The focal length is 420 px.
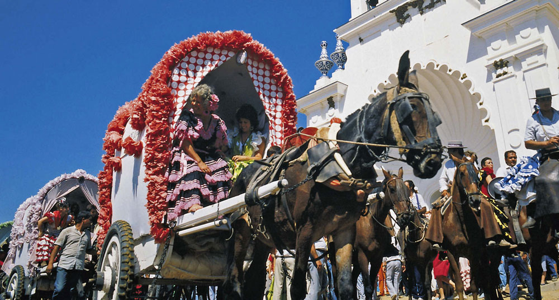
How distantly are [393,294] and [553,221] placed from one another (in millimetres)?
3684

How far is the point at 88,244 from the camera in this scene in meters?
6.83

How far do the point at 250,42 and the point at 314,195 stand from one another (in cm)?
248

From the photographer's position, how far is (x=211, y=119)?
213 inches

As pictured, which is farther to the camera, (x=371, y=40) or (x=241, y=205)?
(x=371, y=40)

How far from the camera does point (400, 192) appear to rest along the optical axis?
6.88 meters

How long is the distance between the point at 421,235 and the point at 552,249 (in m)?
2.09

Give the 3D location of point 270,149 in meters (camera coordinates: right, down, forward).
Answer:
(-0.12, -0.01, 5.51)

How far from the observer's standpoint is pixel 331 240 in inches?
240

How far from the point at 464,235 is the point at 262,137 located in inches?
121

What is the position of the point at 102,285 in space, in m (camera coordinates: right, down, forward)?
(-2.00, 1.53, 4.75)

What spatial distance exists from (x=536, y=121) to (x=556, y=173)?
82cm

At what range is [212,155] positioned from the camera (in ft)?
18.0

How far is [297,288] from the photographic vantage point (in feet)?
12.7

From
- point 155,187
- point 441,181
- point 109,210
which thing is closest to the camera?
point 155,187

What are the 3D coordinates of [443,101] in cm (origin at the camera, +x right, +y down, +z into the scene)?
(555, -166, 1430)

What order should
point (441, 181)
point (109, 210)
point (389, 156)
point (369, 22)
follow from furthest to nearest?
point (369, 22) > point (441, 181) > point (109, 210) > point (389, 156)

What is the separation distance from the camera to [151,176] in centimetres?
473

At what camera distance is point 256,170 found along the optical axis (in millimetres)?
4926

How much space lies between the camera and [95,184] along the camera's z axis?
32.1ft

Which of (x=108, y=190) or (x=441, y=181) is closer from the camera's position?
(x=108, y=190)

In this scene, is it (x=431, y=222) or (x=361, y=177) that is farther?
(x=431, y=222)

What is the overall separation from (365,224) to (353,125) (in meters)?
3.25
